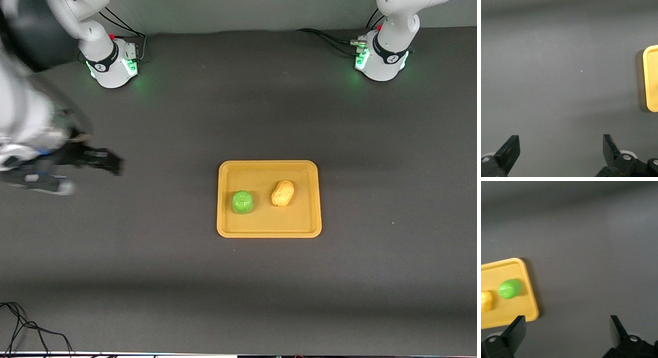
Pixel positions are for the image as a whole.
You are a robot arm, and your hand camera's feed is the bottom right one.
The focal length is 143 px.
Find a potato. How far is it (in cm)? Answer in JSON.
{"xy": [483, 301], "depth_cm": 54.5}
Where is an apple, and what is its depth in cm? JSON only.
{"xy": [510, 289], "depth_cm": 51.8}
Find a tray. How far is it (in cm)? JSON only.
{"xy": [529, 291], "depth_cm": 55.7}
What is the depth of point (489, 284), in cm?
59.0
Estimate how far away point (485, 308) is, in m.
0.56
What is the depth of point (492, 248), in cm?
56.2
